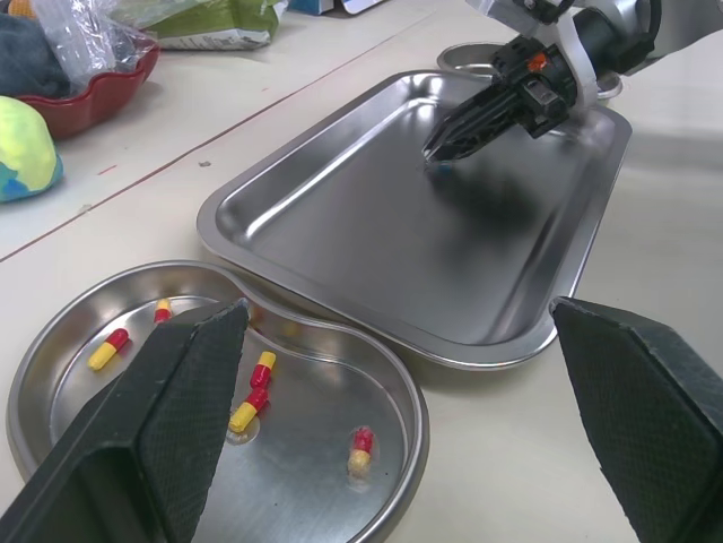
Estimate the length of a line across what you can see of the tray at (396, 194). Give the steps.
Real size ≈ 20.9 cm
Endpoints: (274, 152), (585, 260)
Size in pixels = √((585 - 274)² + (260 - 152)²) = 329 px
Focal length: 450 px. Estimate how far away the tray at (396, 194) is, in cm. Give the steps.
Distance = focal length · real size / size in pixels = 450 · 20.9 / 329 = 28.6 cm
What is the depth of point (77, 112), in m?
0.339
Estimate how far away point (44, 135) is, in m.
0.286
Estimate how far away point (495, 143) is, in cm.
36.8
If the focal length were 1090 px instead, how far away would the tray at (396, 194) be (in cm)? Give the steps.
Distance = focal length · real size / size in pixels = 1090 · 20.9 / 329 = 69.2 cm
